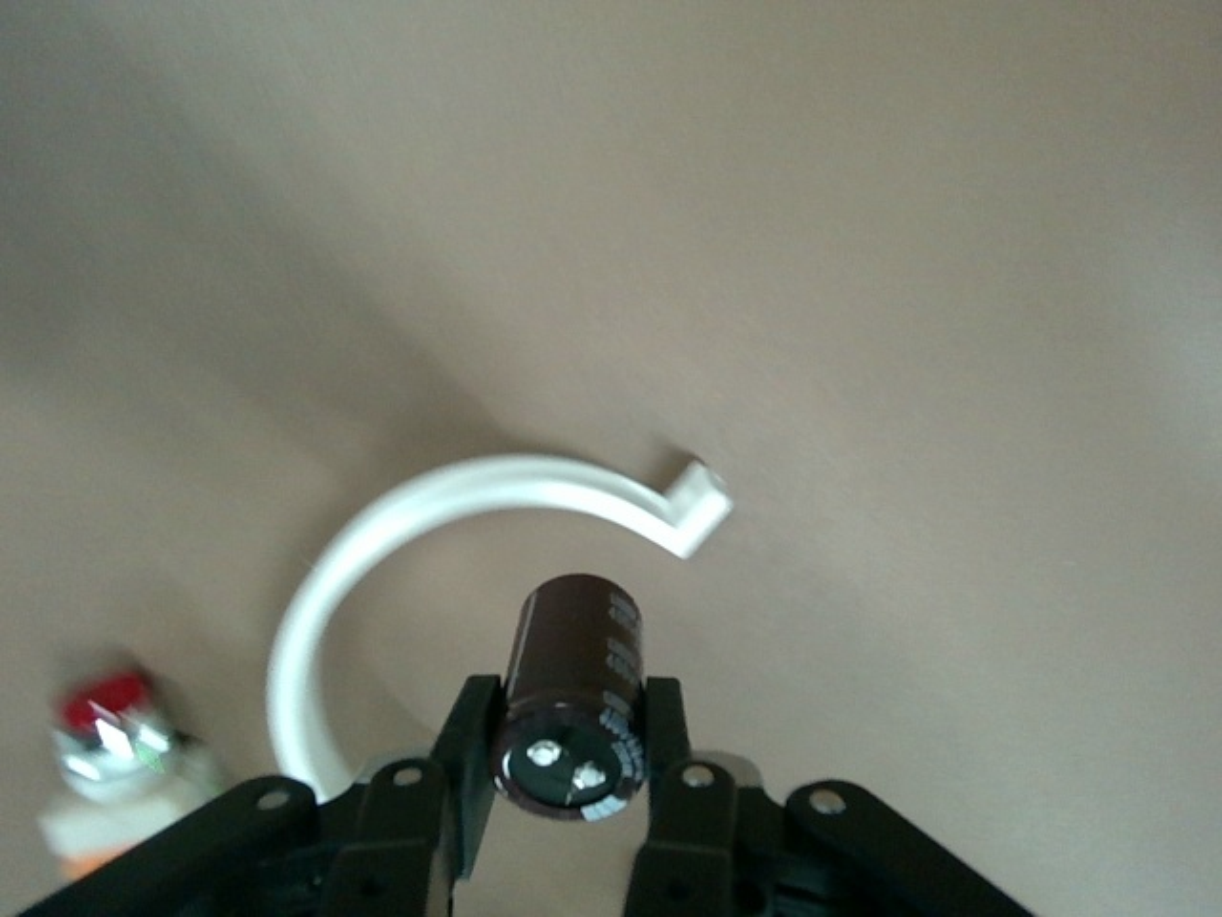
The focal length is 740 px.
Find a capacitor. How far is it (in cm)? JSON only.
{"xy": [569, 690], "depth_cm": 13.2}
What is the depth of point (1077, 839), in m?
0.33
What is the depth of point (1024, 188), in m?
0.25
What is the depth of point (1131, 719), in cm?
31.5
